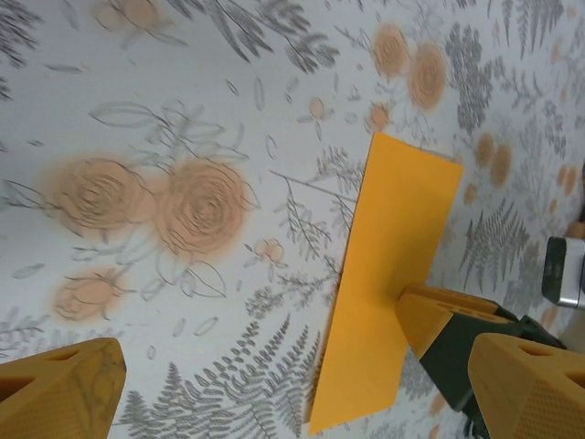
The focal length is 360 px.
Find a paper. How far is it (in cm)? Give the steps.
Position in the image: (409, 187)
Opposite edges: (354, 417), (418, 150)
Size in the image = √((418 - 354)² + (417 - 150)²) = 275 px
Real size ≈ 20.2 cm
Distance = focal length · real size / size in the image = 360 · 20.2 / 275 = 26.4 cm
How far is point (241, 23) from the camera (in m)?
0.150
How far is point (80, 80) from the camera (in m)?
0.121
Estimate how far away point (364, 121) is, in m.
0.207
